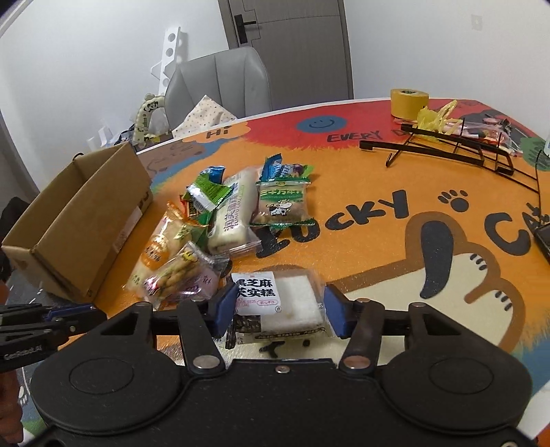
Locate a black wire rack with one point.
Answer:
(447,148)

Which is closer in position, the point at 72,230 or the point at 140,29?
the point at 72,230

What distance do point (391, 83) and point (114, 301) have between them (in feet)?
4.90

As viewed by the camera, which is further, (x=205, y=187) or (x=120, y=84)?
(x=120, y=84)

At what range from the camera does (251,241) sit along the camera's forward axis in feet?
0.75

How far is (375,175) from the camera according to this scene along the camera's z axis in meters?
0.31

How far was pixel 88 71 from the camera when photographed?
134.3cm

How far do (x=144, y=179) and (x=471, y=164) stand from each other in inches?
18.65

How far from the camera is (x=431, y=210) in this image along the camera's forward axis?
0.808 ft

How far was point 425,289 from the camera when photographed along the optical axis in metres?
0.18

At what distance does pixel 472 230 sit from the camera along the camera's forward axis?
215 millimetres

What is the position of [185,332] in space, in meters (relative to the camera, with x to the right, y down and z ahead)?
(-0.030, 0.032, 0.070)

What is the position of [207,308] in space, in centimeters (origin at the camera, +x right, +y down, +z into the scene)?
(-3.1, 3.4, 10.0)

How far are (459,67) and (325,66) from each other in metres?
1.31

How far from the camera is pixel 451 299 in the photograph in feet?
0.56

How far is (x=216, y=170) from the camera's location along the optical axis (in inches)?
12.49

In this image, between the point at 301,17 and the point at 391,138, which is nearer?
the point at 391,138

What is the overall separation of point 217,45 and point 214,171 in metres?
1.76
